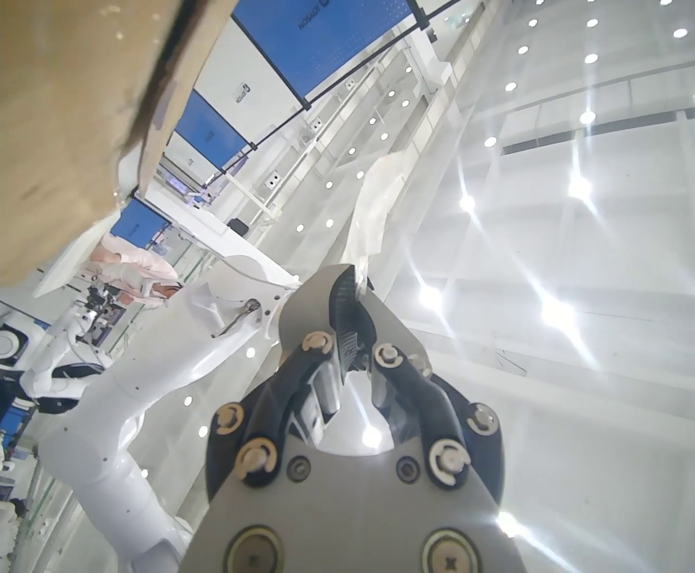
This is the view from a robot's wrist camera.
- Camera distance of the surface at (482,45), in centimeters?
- It's about 667.7 centimeters away.
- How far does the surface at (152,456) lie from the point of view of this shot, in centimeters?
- Maybe 535.8 centimeters.
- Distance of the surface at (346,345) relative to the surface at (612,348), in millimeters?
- Best guess: 4623 millimeters.
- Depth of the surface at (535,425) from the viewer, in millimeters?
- The surface at (535,425) sits about 3339 millimeters away.
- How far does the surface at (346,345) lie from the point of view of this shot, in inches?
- 4.4 inches, roughly.
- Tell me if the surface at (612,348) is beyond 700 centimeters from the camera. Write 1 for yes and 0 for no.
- 0
